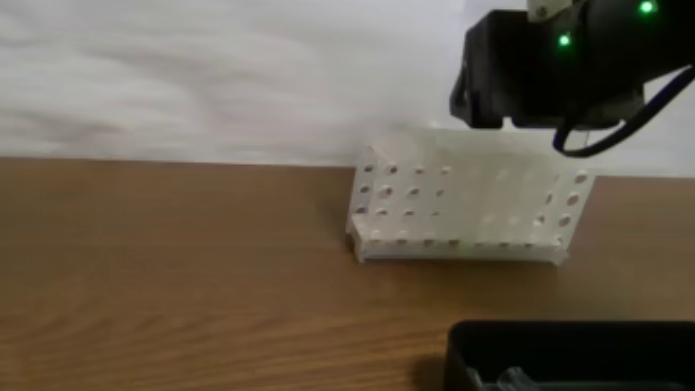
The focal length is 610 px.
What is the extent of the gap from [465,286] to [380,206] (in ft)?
0.293

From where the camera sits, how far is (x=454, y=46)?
0.640 m

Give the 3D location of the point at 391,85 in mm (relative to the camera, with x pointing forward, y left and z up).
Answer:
(641, -41, 109)

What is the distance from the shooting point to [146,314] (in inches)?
15.20

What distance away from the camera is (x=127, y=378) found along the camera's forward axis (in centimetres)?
33.1

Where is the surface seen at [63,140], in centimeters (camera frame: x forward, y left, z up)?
(57.6, 28.1, 5.6)

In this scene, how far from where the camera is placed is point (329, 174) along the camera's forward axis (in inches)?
25.19

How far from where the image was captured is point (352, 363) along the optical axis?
38.1cm

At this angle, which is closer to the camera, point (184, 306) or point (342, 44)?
point (184, 306)

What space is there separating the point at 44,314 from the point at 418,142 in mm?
301

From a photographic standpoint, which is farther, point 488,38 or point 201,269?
point 201,269

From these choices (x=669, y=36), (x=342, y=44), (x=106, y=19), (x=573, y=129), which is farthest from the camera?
(x=342, y=44)

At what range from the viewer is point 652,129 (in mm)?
748

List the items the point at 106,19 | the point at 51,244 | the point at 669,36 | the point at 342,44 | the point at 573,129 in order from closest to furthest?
the point at 669,36 → the point at 573,129 → the point at 51,244 → the point at 106,19 → the point at 342,44

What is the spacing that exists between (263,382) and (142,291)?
0.388 ft

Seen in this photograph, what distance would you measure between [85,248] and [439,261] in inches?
11.13

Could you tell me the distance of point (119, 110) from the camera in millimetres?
578

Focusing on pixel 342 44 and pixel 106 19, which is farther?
pixel 342 44

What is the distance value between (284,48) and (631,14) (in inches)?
13.40

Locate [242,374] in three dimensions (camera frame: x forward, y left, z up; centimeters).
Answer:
(35.3, 6.2, -10.7)

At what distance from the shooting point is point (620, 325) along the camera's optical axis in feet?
1.289

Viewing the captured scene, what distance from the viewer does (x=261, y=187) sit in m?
0.587

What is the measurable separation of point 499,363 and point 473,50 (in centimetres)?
19.5
